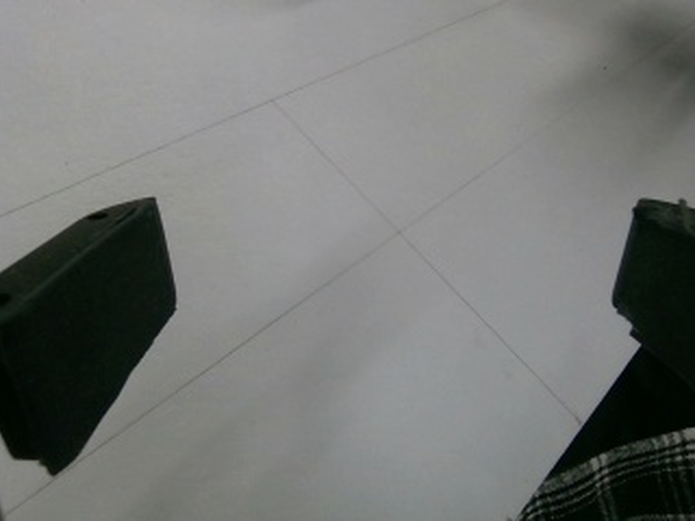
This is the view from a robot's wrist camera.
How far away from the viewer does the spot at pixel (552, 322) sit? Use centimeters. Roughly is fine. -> approximately 21 cm
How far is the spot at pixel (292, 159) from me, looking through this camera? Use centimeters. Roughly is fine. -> approximately 22 cm
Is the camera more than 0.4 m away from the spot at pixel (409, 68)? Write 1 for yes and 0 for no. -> 0
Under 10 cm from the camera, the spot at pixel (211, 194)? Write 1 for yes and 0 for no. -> 0
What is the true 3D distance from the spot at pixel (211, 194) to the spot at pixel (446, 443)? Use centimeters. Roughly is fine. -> approximately 14 cm
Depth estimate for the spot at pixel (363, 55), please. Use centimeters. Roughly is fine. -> approximately 26 cm
